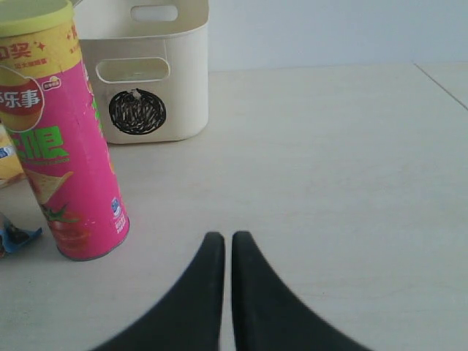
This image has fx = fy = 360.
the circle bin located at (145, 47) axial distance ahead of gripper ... 29.8 centimeters
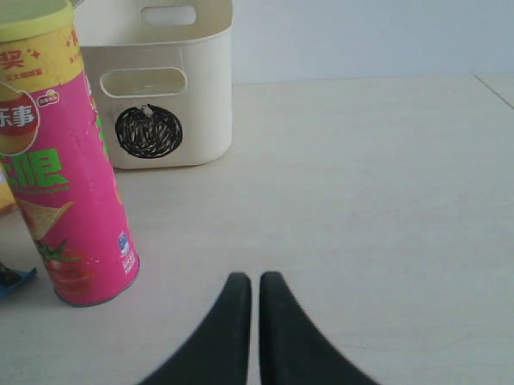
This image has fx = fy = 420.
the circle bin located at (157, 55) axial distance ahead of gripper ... 29.9 centimeters
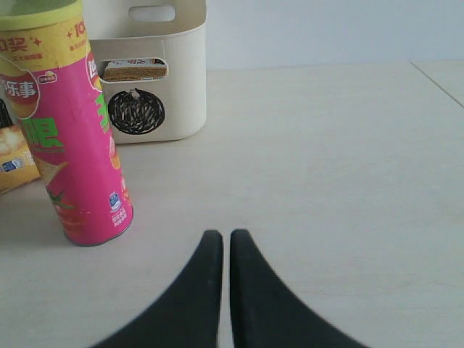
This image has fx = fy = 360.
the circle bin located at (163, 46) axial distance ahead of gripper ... 30.1 centimeters
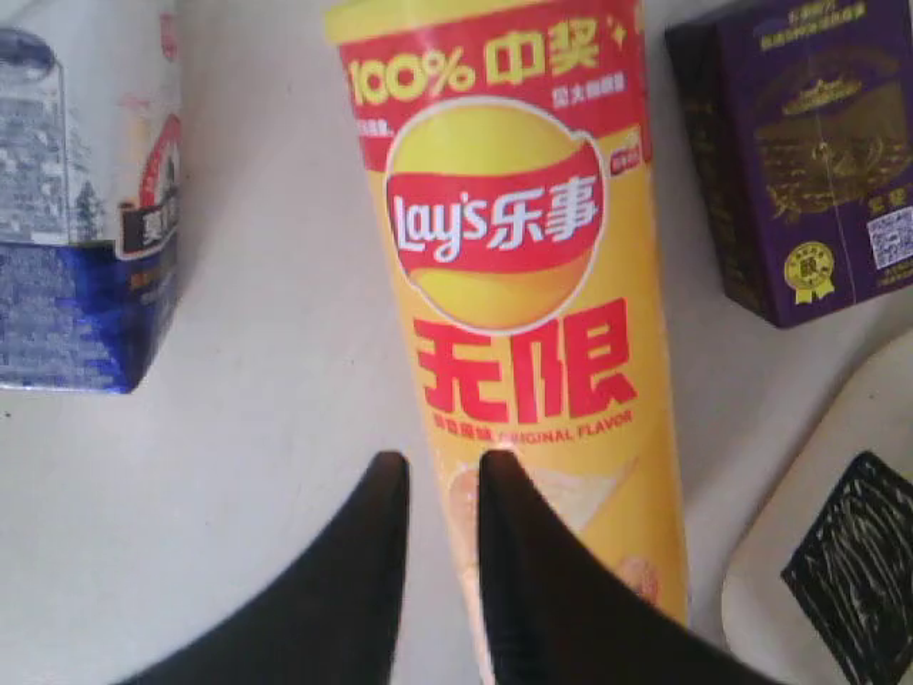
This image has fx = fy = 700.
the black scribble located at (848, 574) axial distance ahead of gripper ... 6.1 centimeters
